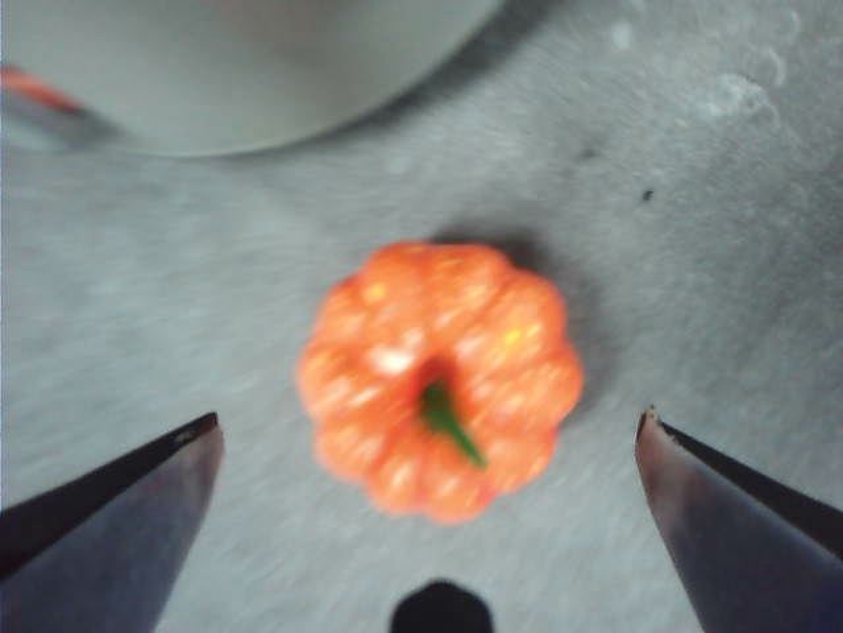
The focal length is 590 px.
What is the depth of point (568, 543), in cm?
20.8
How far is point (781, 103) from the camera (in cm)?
20.1
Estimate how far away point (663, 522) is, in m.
0.120
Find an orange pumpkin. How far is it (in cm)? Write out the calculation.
Position in the image: (440, 372)
Opposite edges: (381, 507), (495, 250)
Apparent size = √((495 - 381)² + (507 - 250)²) = 281 px
Real size ≈ 8.1 cm
Depth = focal length · real size / apparent size = 590 · 8.1 / 281 = 17.0 cm
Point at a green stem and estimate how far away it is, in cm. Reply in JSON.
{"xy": [437, 409], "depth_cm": 16.5}
